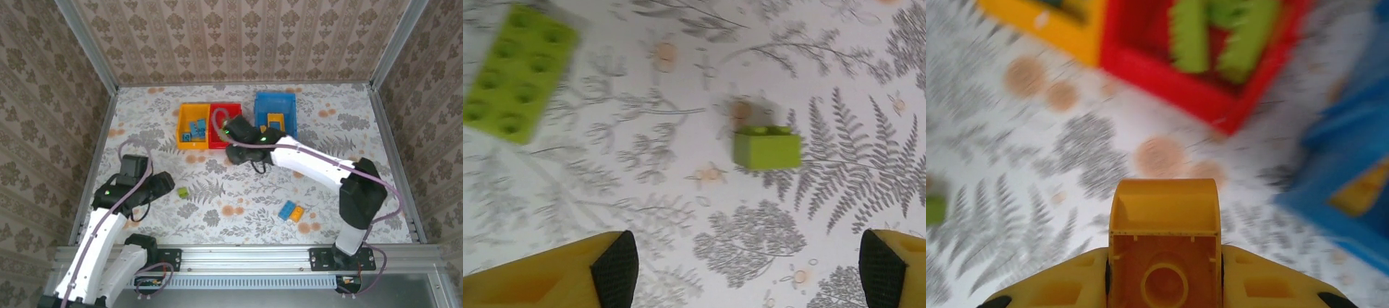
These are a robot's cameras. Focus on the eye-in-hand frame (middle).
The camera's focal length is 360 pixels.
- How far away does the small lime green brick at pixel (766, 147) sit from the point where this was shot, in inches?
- 7.9in
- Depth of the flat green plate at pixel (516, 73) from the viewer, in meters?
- 0.172m
